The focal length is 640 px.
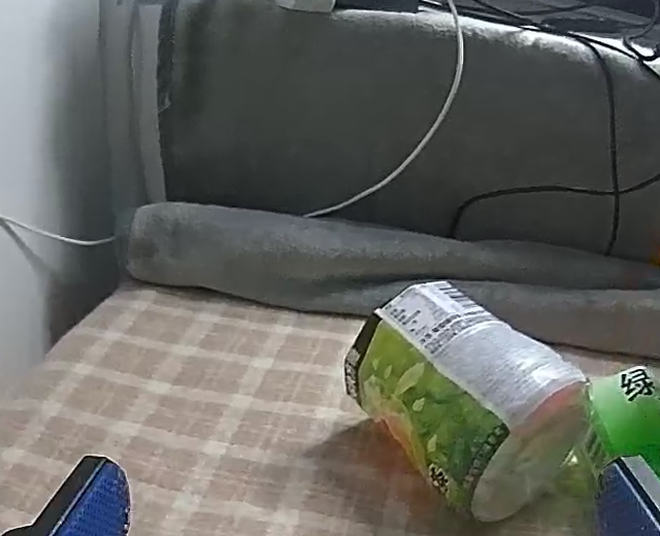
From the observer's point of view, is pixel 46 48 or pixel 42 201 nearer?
pixel 46 48

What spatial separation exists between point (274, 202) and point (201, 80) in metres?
0.103

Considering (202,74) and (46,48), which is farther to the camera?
(202,74)

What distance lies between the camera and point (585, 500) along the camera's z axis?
0.283 m

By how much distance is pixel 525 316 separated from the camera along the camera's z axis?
40.0cm

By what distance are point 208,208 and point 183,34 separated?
12.4 centimetres

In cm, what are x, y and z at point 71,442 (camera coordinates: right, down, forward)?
(-13.2, 8.7, 29.5)

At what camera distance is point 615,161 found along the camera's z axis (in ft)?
1.250

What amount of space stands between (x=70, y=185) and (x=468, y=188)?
28.5 centimetres

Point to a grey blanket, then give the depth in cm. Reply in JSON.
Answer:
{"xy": [479, 180], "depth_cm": 41.8}

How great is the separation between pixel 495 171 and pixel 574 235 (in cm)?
7.2

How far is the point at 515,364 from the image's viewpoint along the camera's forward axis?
9.86 inches

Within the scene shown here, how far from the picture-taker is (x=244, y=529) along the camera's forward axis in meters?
0.259

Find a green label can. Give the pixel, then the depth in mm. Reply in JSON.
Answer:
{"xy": [463, 412], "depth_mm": 245}

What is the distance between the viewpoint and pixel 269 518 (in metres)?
0.265

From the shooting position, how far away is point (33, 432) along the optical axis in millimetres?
298

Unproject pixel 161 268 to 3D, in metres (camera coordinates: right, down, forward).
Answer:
(-0.115, 0.000, 0.424)

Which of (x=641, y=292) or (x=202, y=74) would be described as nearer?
(x=641, y=292)

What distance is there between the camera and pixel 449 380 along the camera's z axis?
10.13 inches
